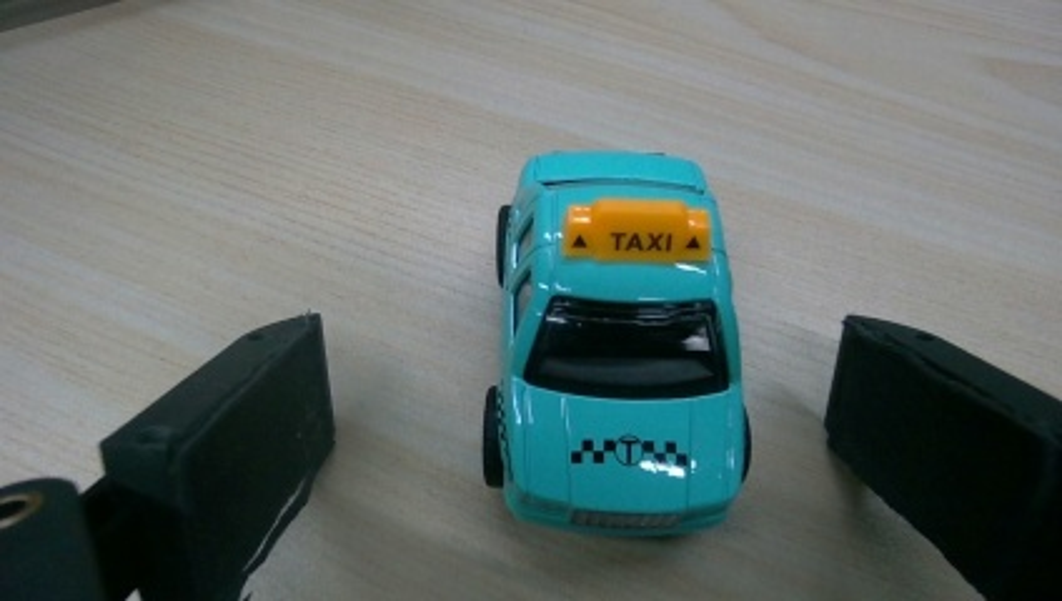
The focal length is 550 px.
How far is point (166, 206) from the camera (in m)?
0.123
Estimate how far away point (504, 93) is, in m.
0.139
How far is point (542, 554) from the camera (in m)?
0.089
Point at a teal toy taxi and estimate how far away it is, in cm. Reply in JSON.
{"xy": [617, 444], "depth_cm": 7.4}
